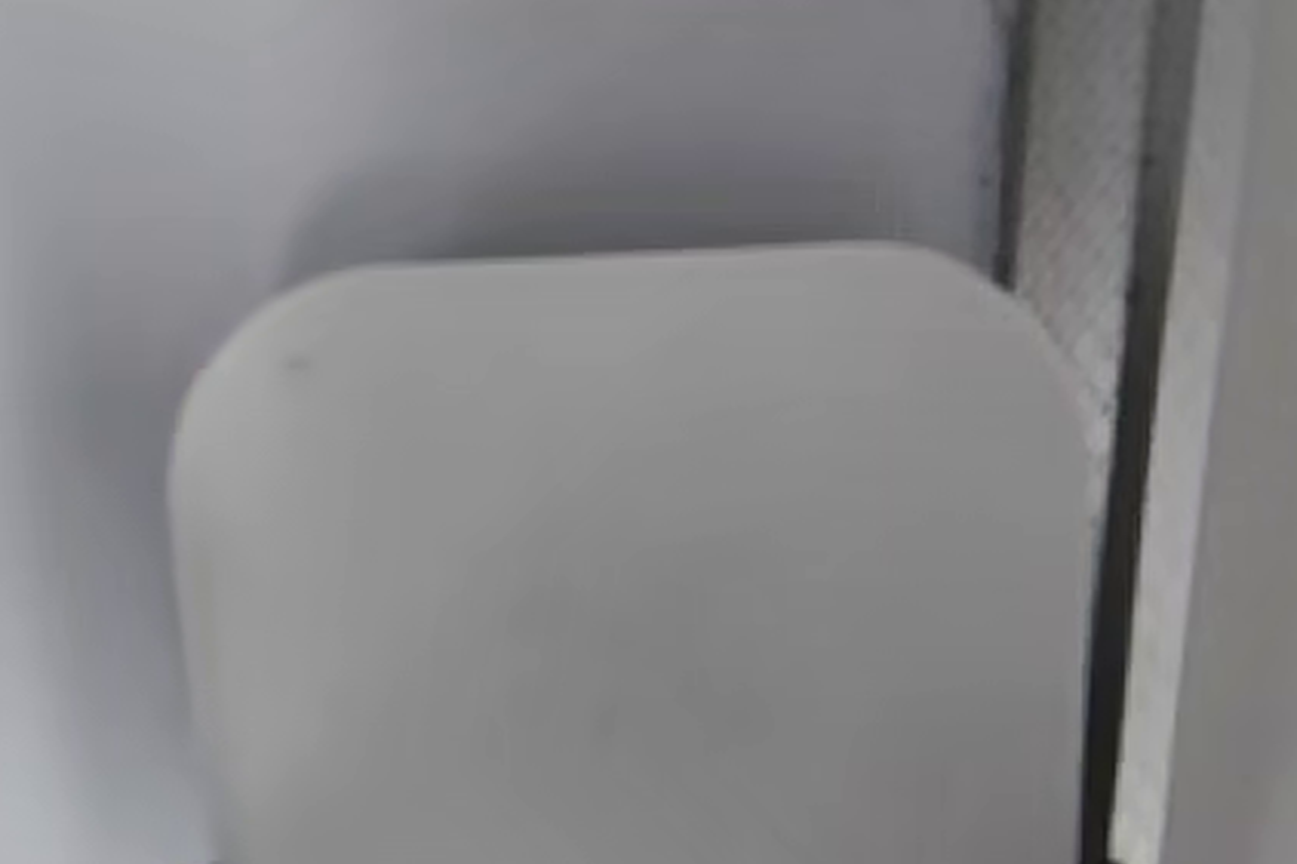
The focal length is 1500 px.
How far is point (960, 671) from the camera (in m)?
0.103
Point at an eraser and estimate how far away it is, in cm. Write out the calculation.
Location: (643, 745)
Edge pixels: (219, 848), (1074, 848)
Size in pixels = 1074 - 219 = 855 px
Actual size ≈ 6.0 cm
Depth = focal length * actual size / size in pixels = 1500 * 6.0 / 855 = 10.5 cm
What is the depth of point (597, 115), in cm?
12.6
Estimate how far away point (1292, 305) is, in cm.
13.7
